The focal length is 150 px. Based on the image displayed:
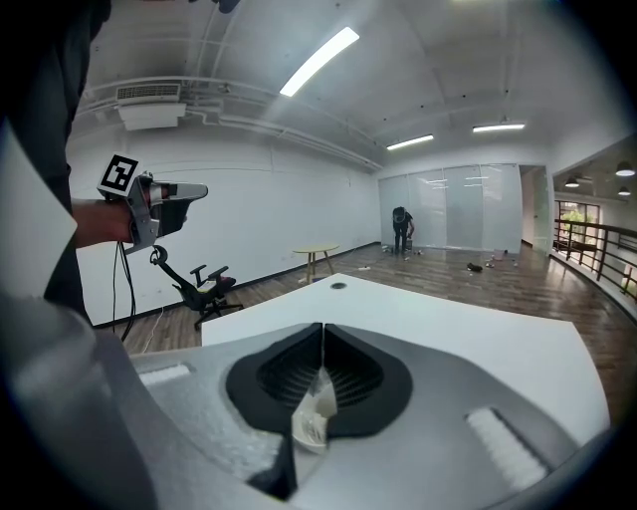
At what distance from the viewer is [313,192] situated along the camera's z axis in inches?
121.72

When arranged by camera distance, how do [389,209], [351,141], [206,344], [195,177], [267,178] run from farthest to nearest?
[389,209], [351,141], [267,178], [195,177], [206,344]

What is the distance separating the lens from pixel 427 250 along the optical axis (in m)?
3.41

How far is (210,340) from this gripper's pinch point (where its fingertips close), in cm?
33.9

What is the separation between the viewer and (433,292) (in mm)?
1622

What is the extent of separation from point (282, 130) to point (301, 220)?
168.5 cm

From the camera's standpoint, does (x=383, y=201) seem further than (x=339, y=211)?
Yes

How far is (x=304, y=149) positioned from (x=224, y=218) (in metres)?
2.15

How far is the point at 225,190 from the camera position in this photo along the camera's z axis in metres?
2.01

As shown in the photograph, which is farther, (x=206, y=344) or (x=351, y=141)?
(x=351, y=141)

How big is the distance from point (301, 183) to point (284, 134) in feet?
3.23

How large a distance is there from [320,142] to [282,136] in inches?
30.87

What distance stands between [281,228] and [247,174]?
3.673 feet

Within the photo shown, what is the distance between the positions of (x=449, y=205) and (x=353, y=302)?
4.31 meters

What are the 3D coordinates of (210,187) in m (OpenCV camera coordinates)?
(-1.750, -1.012, 1.849)

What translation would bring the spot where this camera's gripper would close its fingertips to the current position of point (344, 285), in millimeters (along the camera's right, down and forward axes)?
(76, 59, 425)

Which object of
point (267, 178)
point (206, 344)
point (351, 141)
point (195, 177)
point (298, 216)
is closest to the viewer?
point (206, 344)

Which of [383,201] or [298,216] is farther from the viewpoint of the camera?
[383,201]

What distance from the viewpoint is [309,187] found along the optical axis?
3.01 metres

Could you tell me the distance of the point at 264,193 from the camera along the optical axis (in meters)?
2.43

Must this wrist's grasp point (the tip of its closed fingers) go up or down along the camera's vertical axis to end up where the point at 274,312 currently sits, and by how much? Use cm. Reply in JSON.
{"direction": "down", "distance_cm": 10.8}

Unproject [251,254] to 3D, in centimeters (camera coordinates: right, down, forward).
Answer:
(-126.9, 0.4, 241.0)

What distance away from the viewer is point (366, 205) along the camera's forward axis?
4347 mm

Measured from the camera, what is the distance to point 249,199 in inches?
89.84

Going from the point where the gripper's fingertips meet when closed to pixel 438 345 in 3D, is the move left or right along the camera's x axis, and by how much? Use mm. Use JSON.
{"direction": "right", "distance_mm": 219}

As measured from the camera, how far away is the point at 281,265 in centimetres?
278.9

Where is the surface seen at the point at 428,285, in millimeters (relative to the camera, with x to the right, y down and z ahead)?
(1408, 427, 1809)
